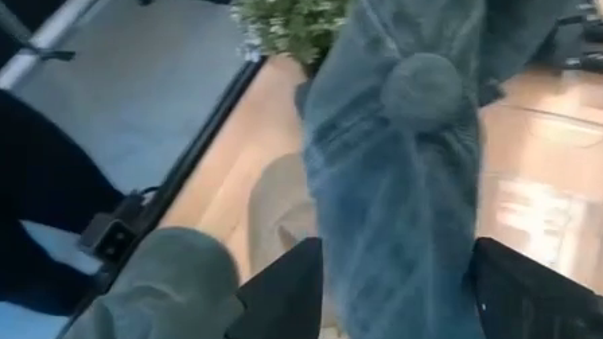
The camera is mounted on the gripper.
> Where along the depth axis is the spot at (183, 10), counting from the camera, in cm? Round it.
about 225 cm
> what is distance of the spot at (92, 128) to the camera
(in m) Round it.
about 1.94 m
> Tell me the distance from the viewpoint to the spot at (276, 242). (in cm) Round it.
about 42 cm
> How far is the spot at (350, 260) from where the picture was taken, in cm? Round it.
about 12 cm
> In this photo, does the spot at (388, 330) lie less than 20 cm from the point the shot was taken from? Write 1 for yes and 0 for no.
1
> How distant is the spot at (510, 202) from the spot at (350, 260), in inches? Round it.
about 16 in
